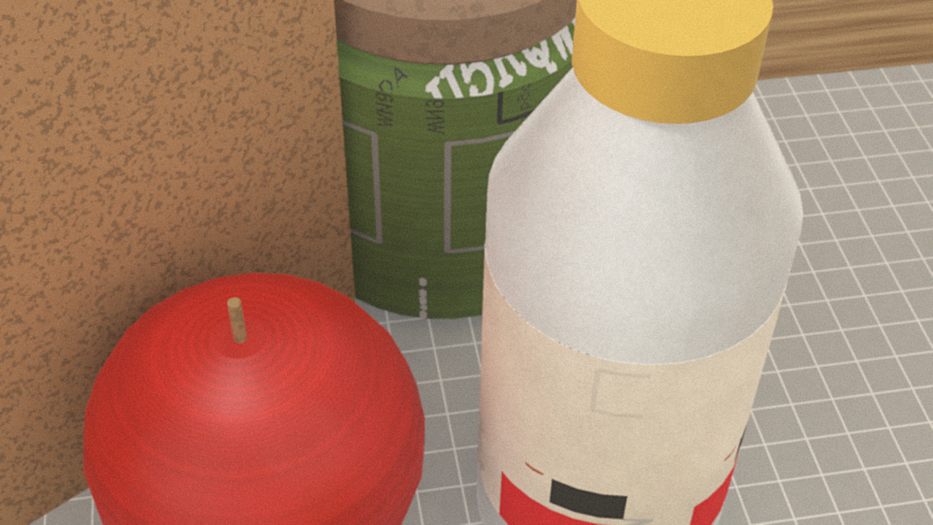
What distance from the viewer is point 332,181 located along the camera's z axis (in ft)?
0.967

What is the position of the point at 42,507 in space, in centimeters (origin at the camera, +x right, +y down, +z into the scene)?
(-9.5, 5.5, 29.2)

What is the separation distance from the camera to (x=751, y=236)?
8.37 inches

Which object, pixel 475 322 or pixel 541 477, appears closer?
pixel 541 477

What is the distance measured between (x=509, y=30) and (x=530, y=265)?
7.3 cm

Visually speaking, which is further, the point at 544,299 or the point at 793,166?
the point at 793,166

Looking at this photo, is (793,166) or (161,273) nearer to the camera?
(161,273)

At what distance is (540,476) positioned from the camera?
25.5 centimetres

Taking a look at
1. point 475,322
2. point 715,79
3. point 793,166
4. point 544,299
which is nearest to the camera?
point 715,79

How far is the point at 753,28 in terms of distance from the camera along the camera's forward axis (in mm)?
195

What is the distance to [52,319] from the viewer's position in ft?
0.854

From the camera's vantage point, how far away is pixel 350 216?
0.311m

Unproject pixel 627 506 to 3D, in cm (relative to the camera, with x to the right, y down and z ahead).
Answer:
(3.1, 4.8, 25.3)

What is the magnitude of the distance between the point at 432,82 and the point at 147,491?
10.3cm

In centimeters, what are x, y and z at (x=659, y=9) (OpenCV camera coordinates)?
(2.9, -3.9, 19.8)

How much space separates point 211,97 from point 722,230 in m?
0.106

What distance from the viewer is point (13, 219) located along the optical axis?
0.239 metres

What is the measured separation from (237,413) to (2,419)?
61 millimetres

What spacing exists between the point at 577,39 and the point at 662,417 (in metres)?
0.072

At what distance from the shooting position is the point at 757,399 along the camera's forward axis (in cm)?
31.9

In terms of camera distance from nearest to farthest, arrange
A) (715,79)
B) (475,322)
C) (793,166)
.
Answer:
1. (715,79)
2. (475,322)
3. (793,166)

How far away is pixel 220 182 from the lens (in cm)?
27.0

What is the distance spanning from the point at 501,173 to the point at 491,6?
0.177 feet
